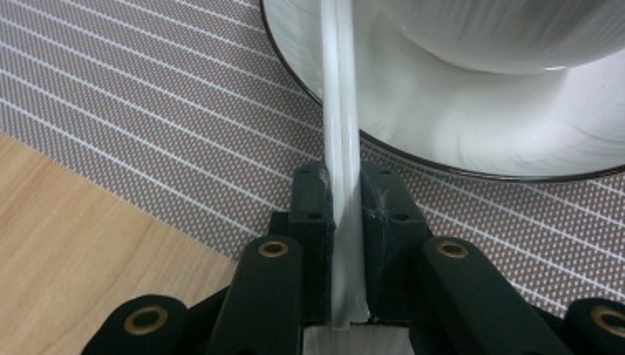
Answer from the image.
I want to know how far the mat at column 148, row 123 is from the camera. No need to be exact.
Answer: Looks like 6 inches.
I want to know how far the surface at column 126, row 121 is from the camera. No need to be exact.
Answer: Looks like 6 inches.
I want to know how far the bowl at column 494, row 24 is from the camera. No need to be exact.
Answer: Looks like 4 inches.
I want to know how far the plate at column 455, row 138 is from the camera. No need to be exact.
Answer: Looks like 5 inches.
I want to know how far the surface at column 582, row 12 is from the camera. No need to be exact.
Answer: Looks like 3 inches.
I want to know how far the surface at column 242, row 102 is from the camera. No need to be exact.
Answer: Looks like 6 inches.
